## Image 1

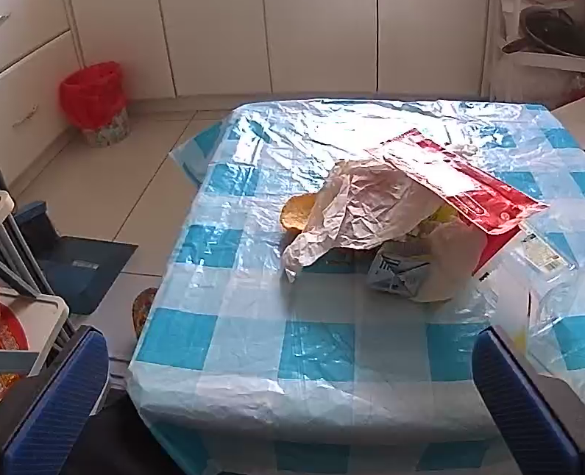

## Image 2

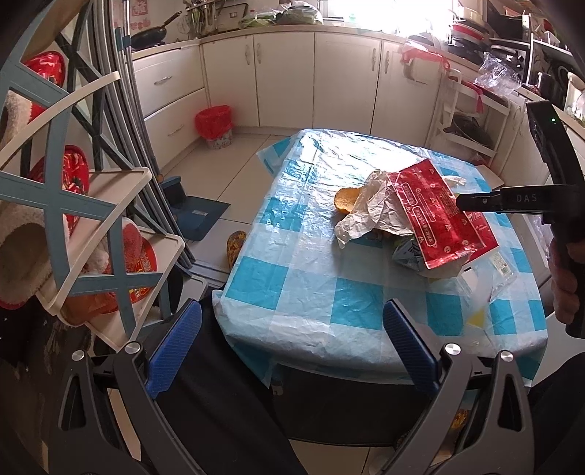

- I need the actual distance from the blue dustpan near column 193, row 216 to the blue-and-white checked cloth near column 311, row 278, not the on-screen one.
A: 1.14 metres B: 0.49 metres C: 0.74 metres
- C
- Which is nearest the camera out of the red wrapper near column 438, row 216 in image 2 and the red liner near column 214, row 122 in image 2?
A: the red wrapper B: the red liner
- A
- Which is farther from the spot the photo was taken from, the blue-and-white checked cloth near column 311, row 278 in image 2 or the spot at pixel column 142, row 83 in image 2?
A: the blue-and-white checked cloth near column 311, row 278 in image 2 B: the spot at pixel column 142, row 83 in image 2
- B
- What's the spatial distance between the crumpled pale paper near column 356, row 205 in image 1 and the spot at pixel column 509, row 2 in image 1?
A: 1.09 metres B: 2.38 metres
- A
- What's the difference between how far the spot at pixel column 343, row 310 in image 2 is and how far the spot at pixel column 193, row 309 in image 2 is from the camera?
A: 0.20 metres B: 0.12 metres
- B
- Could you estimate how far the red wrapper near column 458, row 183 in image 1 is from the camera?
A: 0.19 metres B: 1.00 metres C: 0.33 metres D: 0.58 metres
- C
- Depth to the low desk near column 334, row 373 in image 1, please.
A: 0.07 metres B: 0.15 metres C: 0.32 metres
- C
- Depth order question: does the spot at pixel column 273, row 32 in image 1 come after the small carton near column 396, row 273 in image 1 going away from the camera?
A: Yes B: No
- A
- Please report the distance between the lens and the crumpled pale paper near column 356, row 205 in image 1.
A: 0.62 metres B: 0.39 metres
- B
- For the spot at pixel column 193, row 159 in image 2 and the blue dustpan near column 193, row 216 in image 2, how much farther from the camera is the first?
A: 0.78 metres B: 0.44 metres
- B
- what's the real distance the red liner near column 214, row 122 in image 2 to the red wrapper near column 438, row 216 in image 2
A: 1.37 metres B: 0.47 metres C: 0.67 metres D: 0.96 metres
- A
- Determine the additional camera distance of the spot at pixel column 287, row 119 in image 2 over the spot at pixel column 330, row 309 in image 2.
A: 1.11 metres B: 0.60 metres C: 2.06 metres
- A
